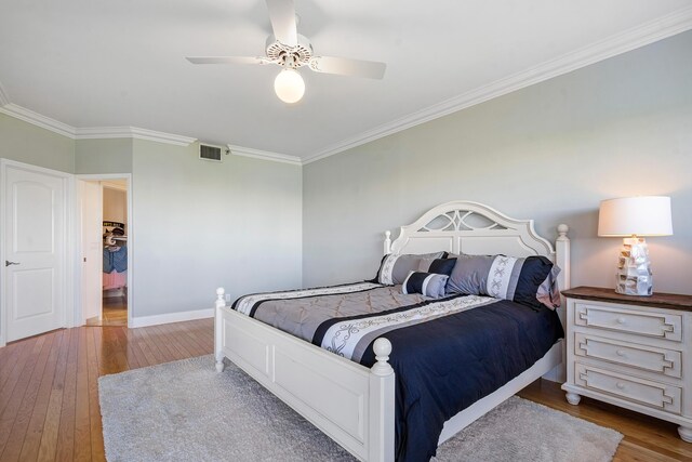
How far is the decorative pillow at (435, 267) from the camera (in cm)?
309.3
